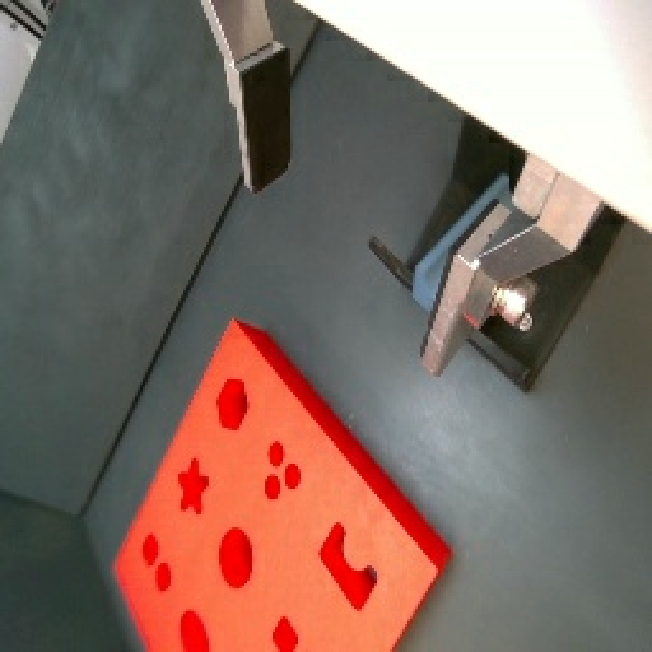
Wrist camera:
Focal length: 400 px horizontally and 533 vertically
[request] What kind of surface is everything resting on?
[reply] A smooth dark grey surface
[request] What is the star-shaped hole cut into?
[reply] The red-orange block
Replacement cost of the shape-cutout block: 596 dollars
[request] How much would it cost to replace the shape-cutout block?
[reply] 596 dollars
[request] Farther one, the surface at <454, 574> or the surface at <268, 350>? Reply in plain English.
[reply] Comparing the surface at <268, 350> and the surface at <454, 574>, the more distant object is the surface at <268, 350>.
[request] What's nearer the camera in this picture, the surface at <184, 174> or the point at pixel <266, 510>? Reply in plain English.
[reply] Of the two, the surface at <184, 174> and the point at pixel <266, 510>, the one nearest the camera is the point at pixel <266, 510>.
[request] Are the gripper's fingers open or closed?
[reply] The gripper's fingers are open, with a wide gap between them.
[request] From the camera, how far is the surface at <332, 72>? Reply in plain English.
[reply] The surface at <332, 72> appears at a camera distance of 411 millimeters.
